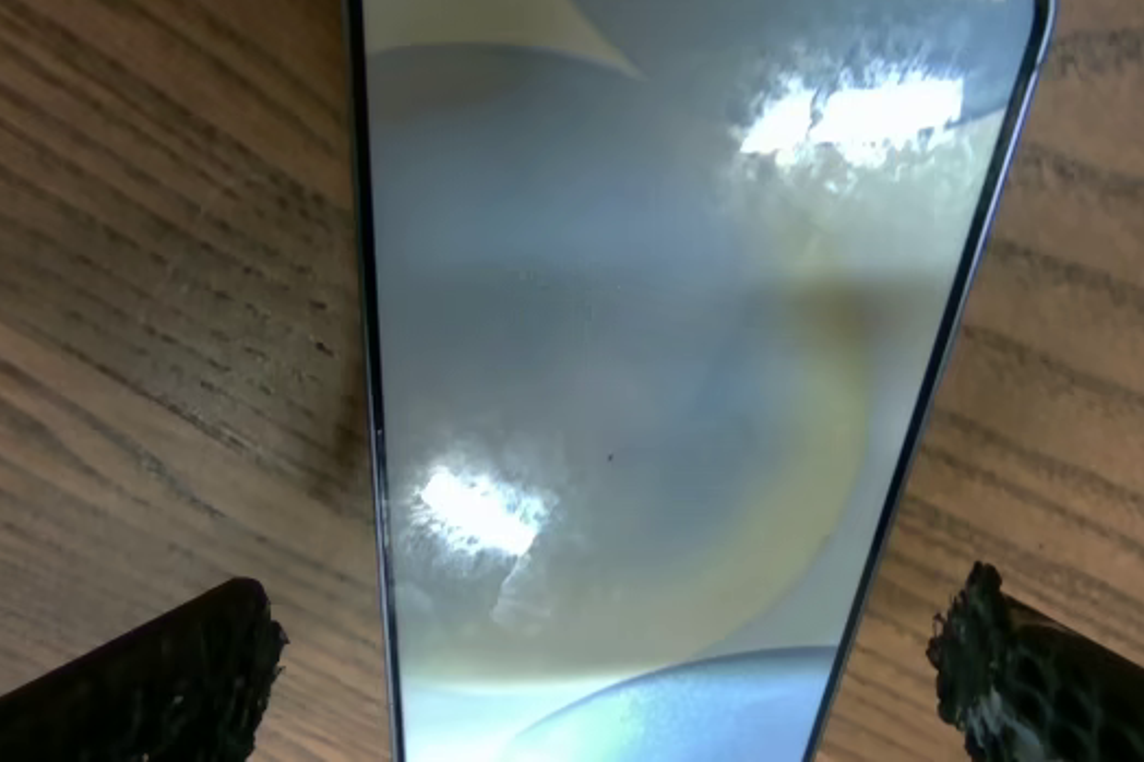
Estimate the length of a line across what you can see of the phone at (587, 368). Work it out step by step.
Actual span ≈ 8.3 cm
Endpoints: (367, 368), (939, 368)
Apparent span = 939 - 367 = 572 px
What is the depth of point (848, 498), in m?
0.110
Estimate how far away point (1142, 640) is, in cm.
13.3
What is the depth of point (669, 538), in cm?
11.1
